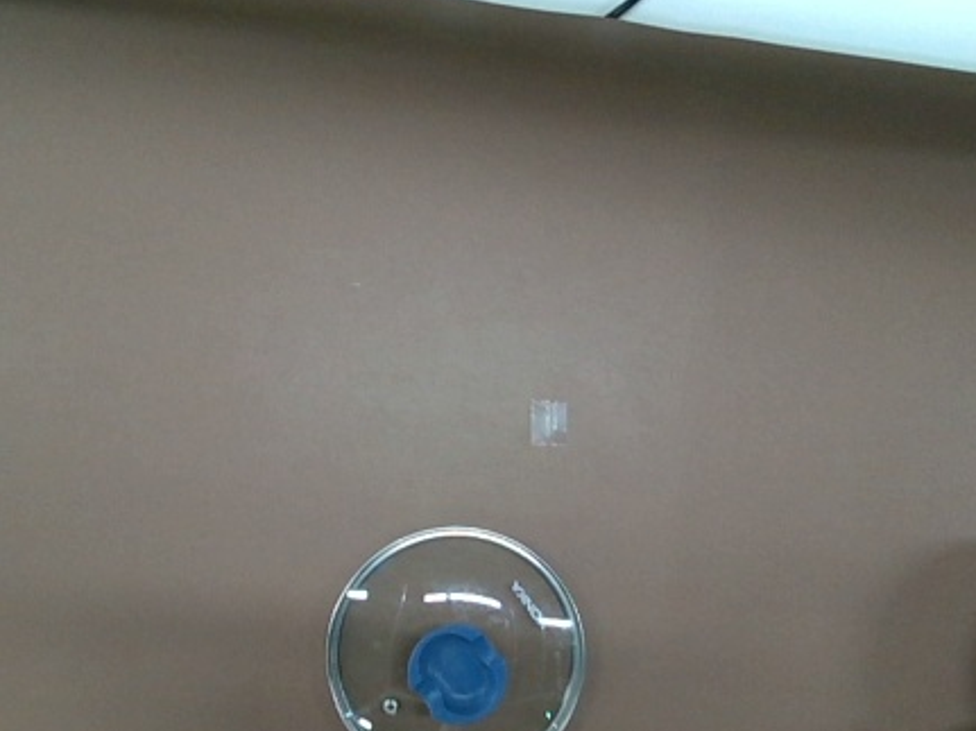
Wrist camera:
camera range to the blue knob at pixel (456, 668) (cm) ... 54
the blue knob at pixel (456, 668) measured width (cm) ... 5
